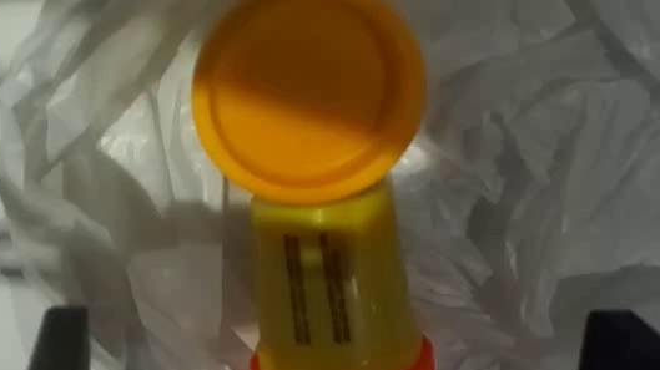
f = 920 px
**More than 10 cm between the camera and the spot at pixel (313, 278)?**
Yep.

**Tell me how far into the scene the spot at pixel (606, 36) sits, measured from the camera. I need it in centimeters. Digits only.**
24.7

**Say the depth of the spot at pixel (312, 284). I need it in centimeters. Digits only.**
23.5

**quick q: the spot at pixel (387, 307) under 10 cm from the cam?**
Nope.

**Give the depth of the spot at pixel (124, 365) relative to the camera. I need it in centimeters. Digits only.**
20.5

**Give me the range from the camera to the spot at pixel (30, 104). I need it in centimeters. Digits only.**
17.9

